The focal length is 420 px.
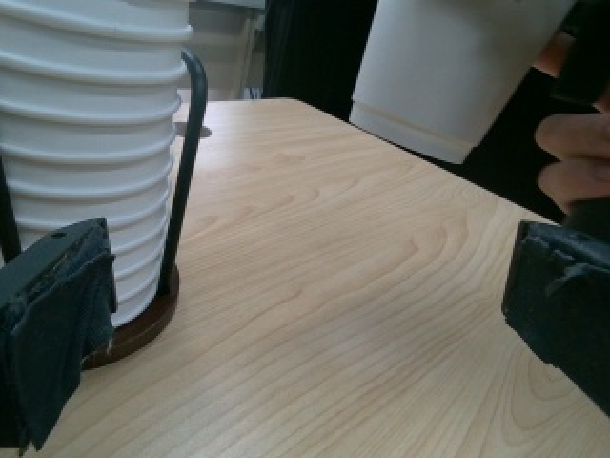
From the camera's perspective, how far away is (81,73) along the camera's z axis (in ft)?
0.39

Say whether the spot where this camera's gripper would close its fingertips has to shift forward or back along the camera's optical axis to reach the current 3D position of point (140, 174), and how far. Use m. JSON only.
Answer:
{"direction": "forward", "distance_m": 0.042}

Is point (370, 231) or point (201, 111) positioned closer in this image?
point (201, 111)

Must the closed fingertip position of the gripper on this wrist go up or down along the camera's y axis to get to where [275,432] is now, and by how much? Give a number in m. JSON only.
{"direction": "down", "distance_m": 0.080}

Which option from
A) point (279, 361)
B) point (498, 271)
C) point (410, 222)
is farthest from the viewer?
point (410, 222)

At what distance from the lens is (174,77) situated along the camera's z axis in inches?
5.86

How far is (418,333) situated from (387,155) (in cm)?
31.6

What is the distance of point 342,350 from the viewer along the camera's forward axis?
0.23 m

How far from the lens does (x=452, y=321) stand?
0.27 metres

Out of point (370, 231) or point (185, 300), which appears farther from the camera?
point (370, 231)

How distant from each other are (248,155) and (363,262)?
0.19 m

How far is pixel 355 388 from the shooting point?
208 mm

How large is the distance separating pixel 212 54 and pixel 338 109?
0.72 m

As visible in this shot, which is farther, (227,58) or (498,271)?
(227,58)

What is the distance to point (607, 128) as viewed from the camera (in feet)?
0.56

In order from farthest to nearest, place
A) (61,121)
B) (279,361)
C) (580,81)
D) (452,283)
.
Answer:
1. (452,283)
2. (279,361)
3. (580,81)
4. (61,121)

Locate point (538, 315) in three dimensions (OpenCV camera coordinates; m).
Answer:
(0.046, 0.017, 0.087)

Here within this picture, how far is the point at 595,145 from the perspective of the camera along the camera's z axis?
17.6 cm

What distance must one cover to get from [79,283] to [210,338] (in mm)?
144

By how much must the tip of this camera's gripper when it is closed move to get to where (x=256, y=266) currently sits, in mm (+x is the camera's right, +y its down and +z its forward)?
(-31, 17, 158)

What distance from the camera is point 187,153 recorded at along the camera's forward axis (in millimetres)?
178

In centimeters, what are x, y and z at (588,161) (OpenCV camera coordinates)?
(11.7, -2.8, 18.3)

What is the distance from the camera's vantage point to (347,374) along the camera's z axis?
0.21 m

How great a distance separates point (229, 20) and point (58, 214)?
1.86m

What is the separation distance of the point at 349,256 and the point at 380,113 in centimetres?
14.3

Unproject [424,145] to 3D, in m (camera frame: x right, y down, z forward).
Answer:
(0.051, -0.036, 0.185)

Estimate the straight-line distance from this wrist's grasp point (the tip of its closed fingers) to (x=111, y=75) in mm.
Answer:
83
